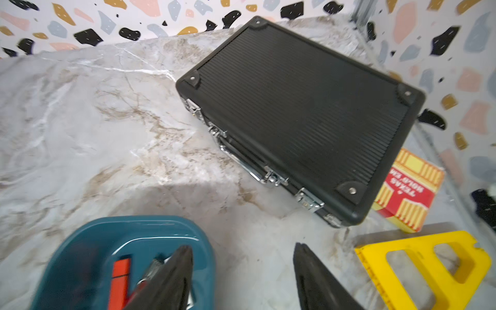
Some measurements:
* **the black case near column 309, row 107 left-right relation to gripper:** right
* **left-right and up-down from the gripper's centerline to the red drive:** 5.8 inches to the left, 5.0 inches down
* **claw alignment to the yellow triangle:** 8.0 inches to the right, 3.8 inches down
* **the black case axial distance ahead of gripper:** 6.6 inches
* **the black case vertical misalignment, end effector frame:** 1.5 inches up
